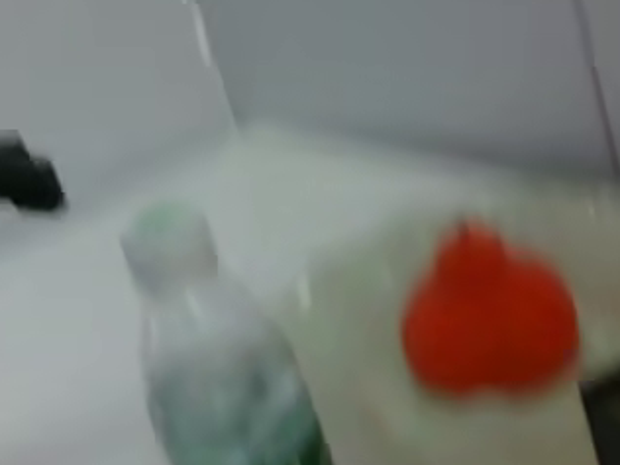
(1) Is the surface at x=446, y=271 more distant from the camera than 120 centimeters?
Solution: No.
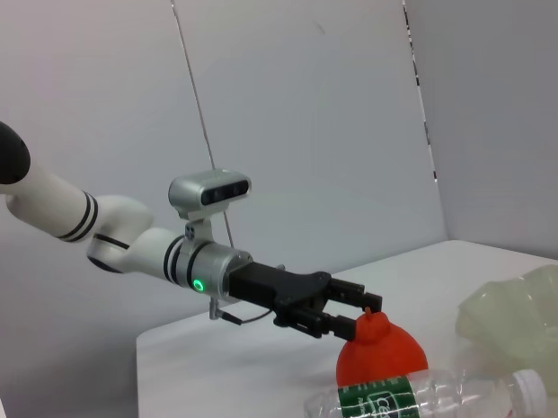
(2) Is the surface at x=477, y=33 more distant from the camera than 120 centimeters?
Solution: No.
